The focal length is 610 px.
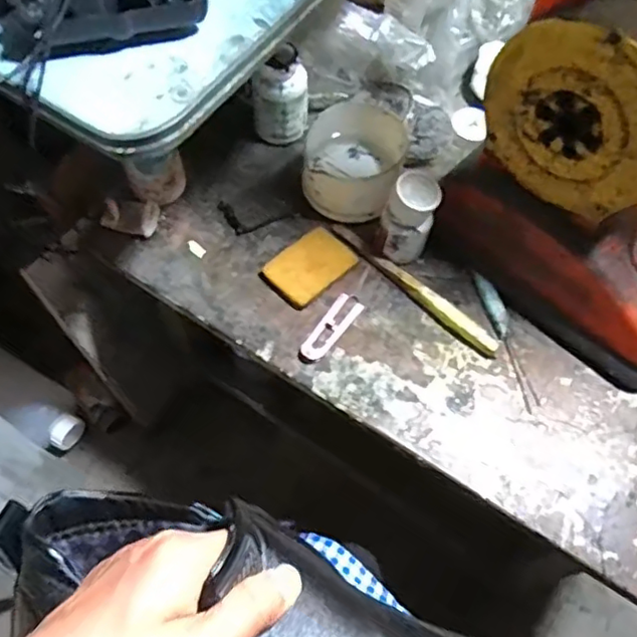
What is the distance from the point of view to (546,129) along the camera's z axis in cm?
41.3

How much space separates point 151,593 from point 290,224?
0.38 metres

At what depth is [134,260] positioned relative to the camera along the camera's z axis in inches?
20.75

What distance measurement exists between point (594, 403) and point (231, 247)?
1.077 ft

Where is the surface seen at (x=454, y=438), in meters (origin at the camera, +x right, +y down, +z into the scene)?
(0.105, 0.093, 0.469)

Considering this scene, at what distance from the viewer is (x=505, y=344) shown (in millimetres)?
506

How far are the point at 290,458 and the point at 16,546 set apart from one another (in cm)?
60.3

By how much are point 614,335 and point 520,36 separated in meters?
0.23

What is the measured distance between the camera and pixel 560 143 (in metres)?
0.41

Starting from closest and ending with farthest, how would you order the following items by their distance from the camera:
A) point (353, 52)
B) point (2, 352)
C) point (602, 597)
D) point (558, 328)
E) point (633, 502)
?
point (633, 502) → point (558, 328) → point (353, 52) → point (602, 597) → point (2, 352)

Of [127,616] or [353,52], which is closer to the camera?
[127,616]

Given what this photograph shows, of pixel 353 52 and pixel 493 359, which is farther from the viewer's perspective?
pixel 353 52

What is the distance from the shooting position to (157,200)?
53.8 centimetres

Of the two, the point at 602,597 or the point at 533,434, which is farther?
the point at 602,597

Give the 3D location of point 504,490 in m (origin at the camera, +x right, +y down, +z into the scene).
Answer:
(0.139, 0.128, 0.453)

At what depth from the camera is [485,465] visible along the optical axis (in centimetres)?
45.9

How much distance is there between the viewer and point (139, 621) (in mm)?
213

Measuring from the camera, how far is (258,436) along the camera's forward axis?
869 millimetres

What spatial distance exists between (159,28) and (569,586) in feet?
2.58

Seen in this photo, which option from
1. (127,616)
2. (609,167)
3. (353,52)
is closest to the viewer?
(127,616)

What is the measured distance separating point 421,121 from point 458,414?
0.30 meters

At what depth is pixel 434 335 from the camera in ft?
1.67

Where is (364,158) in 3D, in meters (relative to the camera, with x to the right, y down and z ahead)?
(0.044, -0.153, 0.582)
